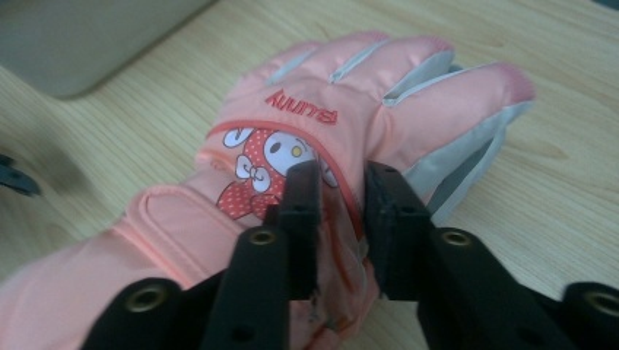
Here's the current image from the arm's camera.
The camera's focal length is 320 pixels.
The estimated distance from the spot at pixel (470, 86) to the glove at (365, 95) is 3.9 cm.
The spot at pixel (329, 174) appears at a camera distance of 9.9 cm.
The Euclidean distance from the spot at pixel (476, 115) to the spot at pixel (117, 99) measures 23.0 cm.
